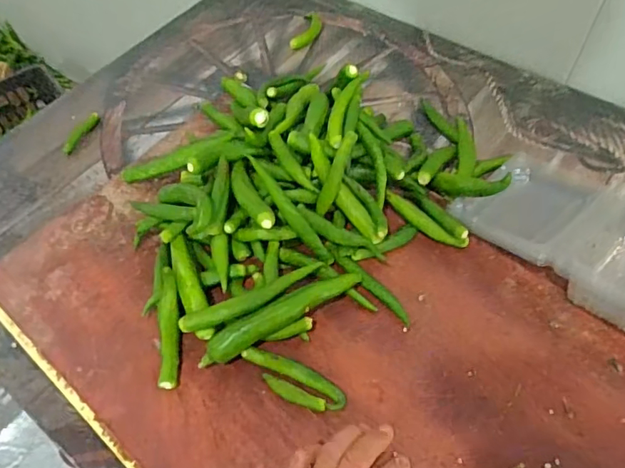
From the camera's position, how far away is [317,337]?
489 mm

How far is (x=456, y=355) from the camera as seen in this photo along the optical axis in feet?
1.551

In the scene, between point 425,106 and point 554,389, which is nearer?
point 554,389

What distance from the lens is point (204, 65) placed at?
0.758 m

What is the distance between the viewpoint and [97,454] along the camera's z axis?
1.486 ft

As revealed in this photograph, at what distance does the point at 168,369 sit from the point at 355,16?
0.611 m

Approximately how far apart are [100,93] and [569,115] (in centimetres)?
65.3

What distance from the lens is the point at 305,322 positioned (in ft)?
1.568

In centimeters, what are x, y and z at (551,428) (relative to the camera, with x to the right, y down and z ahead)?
(20.3, 16.5, 43.4)

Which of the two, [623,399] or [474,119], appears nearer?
[623,399]

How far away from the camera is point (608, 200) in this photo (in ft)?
1.733

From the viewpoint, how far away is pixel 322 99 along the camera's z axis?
0.579 m

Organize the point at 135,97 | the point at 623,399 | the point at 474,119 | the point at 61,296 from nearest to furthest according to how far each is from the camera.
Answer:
1. the point at 623,399
2. the point at 61,296
3. the point at 474,119
4. the point at 135,97

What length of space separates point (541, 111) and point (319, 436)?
0.489 metres

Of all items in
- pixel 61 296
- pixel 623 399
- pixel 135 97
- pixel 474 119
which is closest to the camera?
pixel 623 399

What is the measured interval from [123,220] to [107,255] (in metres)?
0.047

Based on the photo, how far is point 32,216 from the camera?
613 millimetres

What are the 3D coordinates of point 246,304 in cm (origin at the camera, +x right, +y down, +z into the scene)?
(-6.1, 6.6, 47.5)

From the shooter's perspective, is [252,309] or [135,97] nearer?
[252,309]

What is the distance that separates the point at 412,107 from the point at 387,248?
0.776ft

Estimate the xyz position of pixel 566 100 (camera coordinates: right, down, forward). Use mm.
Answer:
(332, -175, 668)

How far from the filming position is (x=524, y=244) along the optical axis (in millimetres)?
496

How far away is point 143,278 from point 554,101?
1.819ft
